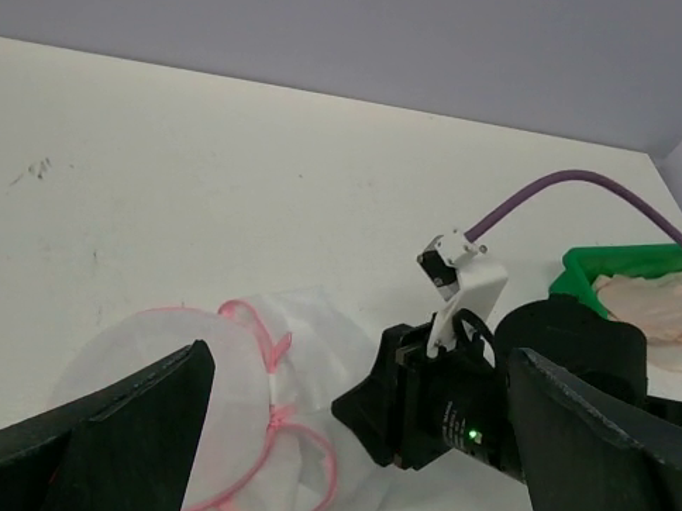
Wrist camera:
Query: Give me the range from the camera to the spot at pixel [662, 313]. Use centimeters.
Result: 60.2 centimeters
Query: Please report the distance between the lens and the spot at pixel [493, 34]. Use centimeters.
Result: 67.1 centimeters
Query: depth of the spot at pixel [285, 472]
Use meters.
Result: 0.399 meters
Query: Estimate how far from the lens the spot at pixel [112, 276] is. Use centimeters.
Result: 47.9 centimeters
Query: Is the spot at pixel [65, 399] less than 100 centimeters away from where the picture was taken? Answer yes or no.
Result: Yes
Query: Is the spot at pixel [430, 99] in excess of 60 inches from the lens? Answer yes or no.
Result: No
